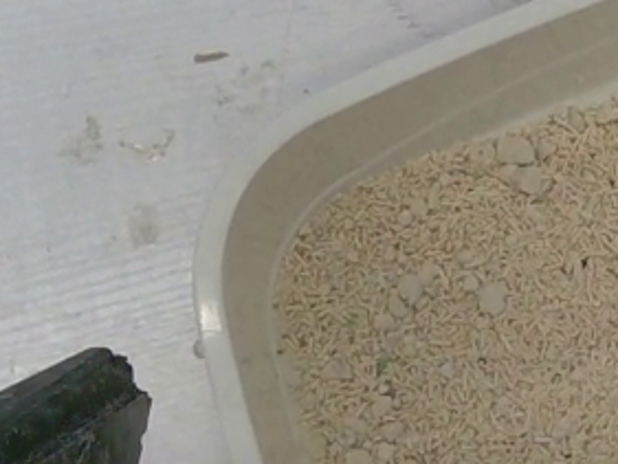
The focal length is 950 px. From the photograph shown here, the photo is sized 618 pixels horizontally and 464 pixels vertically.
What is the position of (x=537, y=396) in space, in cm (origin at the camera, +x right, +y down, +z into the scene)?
(8.4, 6.0, 33.9)

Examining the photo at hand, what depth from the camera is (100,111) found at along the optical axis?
0.366 meters

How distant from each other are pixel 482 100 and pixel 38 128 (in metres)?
0.162

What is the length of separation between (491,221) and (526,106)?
0.154 ft

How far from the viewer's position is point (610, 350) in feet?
1.128

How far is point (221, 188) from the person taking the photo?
282 millimetres

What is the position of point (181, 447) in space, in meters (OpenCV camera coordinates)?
(-0.044, 0.076, 0.345)

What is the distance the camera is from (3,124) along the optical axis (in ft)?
1.194

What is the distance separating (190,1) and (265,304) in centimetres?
12.2

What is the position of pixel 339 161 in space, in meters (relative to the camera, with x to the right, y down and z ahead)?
(0.012, -0.024, 0.328)

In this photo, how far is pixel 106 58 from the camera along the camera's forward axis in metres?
0.370

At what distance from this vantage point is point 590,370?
343mm

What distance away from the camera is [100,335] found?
351 millimetres

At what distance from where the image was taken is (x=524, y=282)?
34.6 centimetres

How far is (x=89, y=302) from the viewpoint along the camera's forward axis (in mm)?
353

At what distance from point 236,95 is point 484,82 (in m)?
0.098
